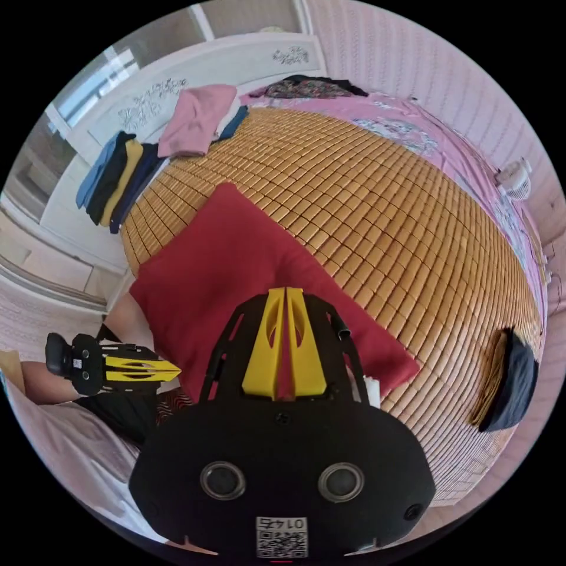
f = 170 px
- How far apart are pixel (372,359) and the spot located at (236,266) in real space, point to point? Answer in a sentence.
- The distance is about 27.5 centimeters.
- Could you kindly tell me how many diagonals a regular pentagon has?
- A regular pentagon has five diagonals.
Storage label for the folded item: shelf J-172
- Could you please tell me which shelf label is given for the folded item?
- Shelf J-172
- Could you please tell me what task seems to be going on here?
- Folding clothes
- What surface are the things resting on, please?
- They are on a bed covered with a tan, bamboo-style mat.
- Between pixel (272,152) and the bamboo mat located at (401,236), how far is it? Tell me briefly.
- Around 40.1 centimeters.
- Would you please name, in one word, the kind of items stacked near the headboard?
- Clothes
